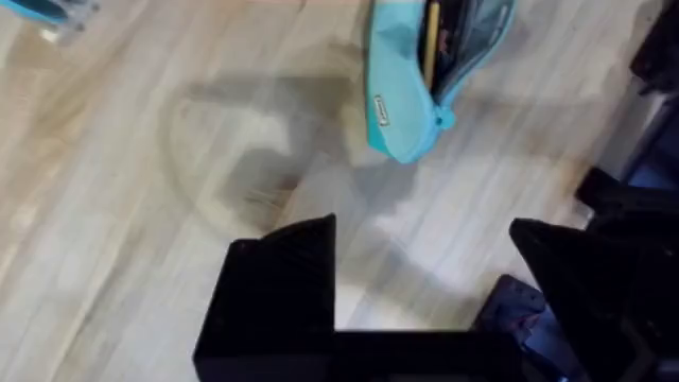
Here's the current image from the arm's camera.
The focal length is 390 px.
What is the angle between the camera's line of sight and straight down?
About 11°
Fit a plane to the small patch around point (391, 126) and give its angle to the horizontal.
About 64°
